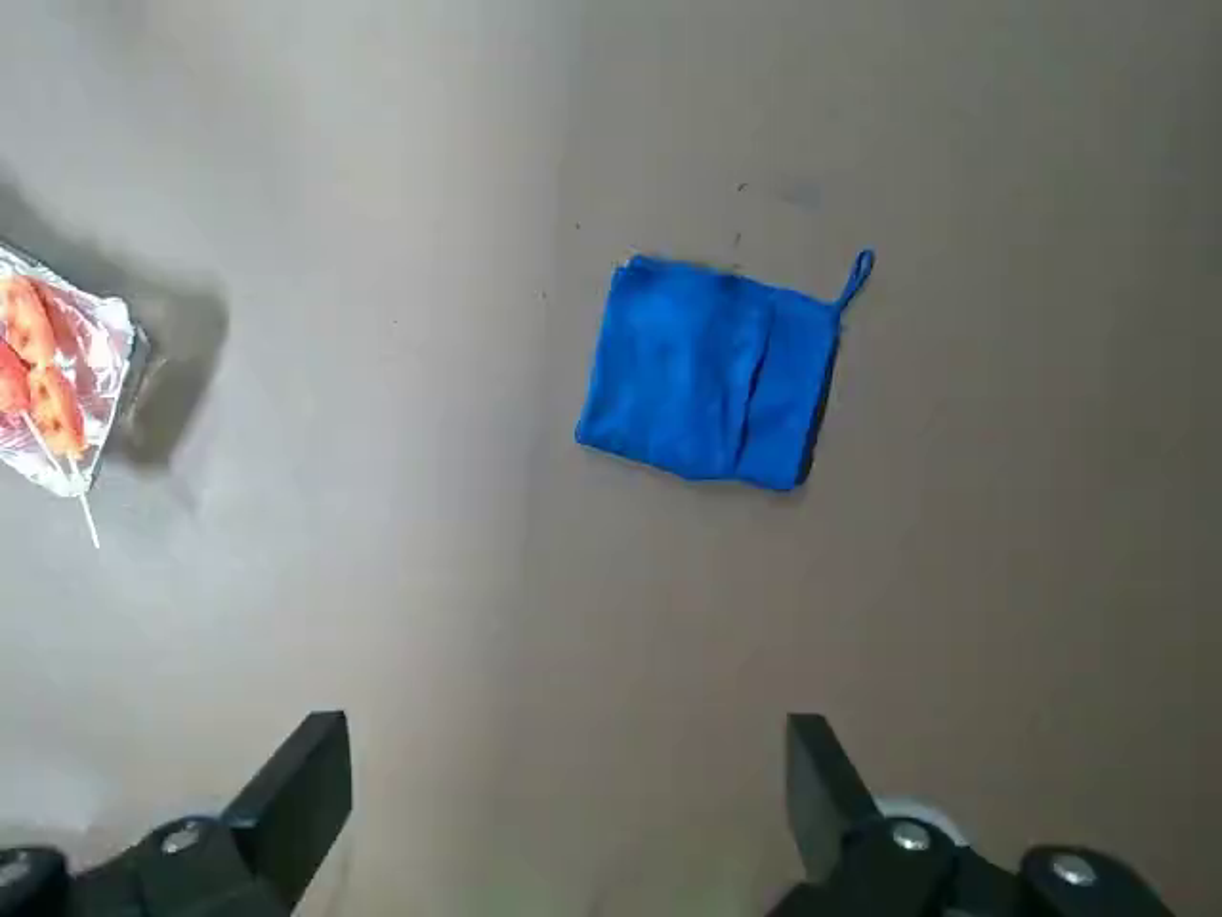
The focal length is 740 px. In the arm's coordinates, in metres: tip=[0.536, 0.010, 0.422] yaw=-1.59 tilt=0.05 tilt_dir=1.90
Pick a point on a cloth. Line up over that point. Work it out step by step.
Cloth: pixel (711, 373)
Spot straight below the gripper: (627, 462)
Offset right in the picture ≈ 0.062 m
Offset up in the picture ≈ 0.067 m
Picture right, in the arm's axes = (cos(yaw), sin(yaw)) = (cos(-1.59), sin(-1.59)) = (-0.019, -1.000)
Picture up, in the arm's axes = (-sin(yaw), cos(yaw)) = (1.000, -0.019)
Move = offset right × picture right + offset up × picture up = 0.062 × (-0.019, -1.000) + 0.067 × (1.000, -0.019) = (0.066, -0.063) m
New position = tip + move = (0.536, 0.010) + (0.066, -0.063) = (0.602, -0.053) m
Distance to move = √(0.066² + (-0.063)²) = 0.091 m
Lined up to begin with (within 0.02 m)? 0.091 ≥ 0.02, so no
